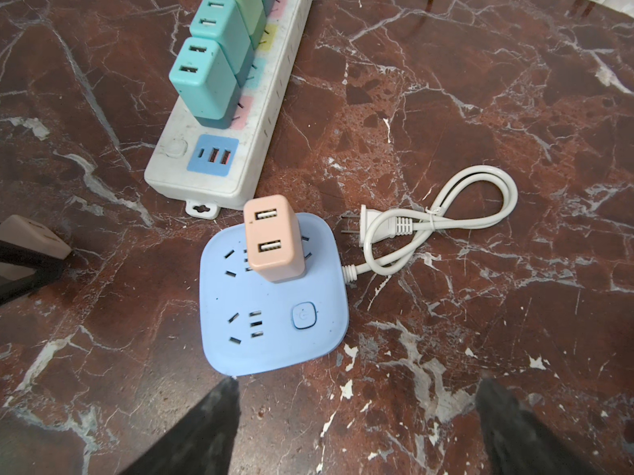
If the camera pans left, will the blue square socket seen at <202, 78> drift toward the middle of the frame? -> yes
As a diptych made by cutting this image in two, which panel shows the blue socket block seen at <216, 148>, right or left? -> left
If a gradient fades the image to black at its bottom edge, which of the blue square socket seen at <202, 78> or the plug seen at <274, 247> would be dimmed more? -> the plug
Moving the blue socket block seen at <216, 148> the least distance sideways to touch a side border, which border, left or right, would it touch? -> left
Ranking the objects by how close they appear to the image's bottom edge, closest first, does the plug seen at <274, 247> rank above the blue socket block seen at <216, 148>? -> yes
